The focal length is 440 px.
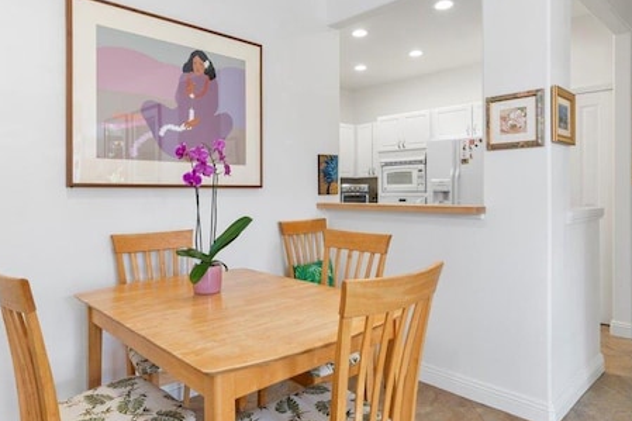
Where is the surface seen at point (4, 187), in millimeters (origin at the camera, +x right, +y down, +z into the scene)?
(-1339, -98, 1800)

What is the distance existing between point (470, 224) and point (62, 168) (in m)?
2.13

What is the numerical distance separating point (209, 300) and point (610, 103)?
12.6ft

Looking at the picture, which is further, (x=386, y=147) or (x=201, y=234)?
(x=386, y=147)

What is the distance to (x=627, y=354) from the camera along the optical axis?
10.6 feet

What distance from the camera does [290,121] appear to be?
9.92 ft

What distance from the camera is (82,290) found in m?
2.05

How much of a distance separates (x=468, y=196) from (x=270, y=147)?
2253 millimetres

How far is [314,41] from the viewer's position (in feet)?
10.5

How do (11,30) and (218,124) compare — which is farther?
(218,124)

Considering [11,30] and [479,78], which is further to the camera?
[479,78]

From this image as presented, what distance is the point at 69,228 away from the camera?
78.8 inches

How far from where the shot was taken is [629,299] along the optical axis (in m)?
3.54

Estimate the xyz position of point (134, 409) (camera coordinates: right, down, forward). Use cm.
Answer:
(-58, 63, 138)

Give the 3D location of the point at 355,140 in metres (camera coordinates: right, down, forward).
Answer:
(0.54, -1.00, 6.14)

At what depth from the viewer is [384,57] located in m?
4.87

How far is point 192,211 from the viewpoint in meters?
2.46

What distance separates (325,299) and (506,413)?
1333 millimetres

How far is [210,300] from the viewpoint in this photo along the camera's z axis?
5.63ft

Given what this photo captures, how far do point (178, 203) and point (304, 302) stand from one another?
3.60 feet

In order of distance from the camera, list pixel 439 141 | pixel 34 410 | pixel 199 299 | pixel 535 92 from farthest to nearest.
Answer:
pixel 439 141 > pixel 535 92 > pixel 199 299 > pixel 34 410

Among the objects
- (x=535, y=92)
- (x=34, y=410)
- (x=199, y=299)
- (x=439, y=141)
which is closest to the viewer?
(x=34, y=410)

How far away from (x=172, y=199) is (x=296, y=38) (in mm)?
1488
